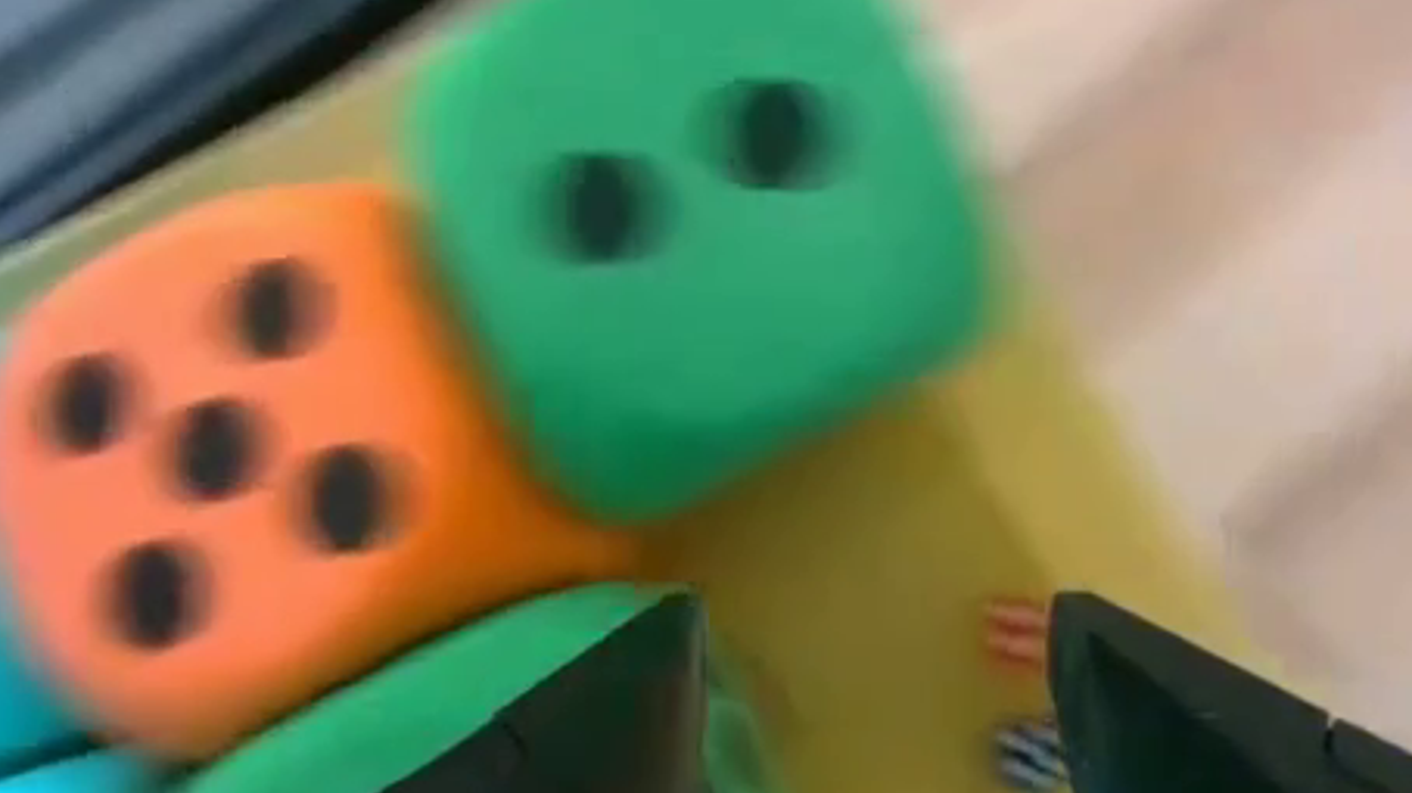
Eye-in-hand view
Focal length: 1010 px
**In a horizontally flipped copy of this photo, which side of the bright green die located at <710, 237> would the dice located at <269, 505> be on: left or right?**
right

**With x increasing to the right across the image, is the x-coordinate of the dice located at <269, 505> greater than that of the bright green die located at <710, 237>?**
no

